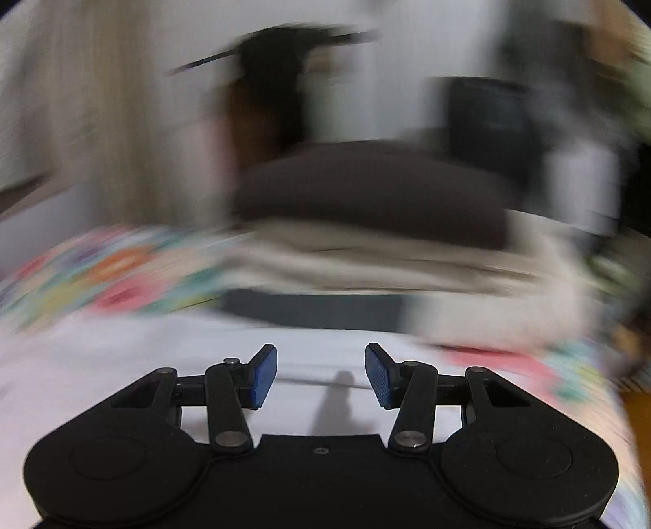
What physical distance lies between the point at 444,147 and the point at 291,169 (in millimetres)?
537

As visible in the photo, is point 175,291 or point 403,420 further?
point 175,291

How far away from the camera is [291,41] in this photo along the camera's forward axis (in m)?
0.620

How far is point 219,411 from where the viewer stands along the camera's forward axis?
6.5cm

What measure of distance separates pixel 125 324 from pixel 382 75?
1019 millimetres

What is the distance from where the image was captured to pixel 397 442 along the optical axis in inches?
2.14

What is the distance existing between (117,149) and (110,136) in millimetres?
75

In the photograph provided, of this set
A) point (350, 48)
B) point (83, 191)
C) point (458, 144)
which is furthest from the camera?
point (83, 191)

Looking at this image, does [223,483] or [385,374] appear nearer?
[223,483]

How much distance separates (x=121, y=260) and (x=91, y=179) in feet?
2.671

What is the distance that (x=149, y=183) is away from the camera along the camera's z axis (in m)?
1.196

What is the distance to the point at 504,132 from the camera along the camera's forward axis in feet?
1.873

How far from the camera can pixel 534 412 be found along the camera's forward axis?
0.055 m

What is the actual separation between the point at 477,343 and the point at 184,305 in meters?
0.366

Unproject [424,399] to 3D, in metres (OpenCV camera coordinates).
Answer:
(0.027, 0.032, 0.072)

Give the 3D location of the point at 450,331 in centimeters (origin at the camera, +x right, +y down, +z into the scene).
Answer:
(14.2, 5.9, 31.1)

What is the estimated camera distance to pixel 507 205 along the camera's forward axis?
26.5 cm

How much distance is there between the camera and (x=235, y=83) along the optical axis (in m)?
0.707

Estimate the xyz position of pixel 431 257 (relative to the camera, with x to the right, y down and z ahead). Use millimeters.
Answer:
(118, -22, 312)

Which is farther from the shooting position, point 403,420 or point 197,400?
point 197,400

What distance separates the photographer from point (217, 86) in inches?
30.66

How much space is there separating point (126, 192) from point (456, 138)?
128.5cm

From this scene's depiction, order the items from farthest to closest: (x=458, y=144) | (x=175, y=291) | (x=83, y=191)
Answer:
(x=83, y=191) → (x=458, y=144) → (x=175, y=291)
